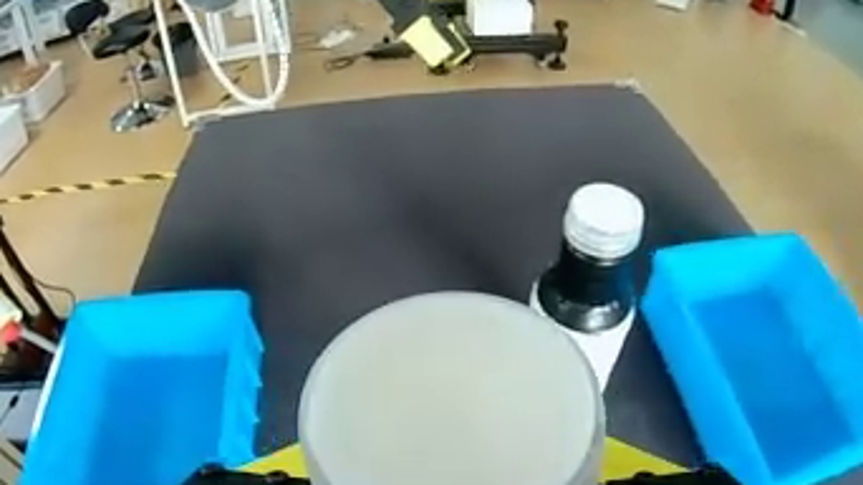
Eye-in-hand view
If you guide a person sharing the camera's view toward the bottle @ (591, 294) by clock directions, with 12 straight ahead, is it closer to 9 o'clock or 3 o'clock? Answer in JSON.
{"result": "3 o'clock"}
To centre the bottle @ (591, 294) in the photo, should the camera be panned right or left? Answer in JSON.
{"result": "right"}
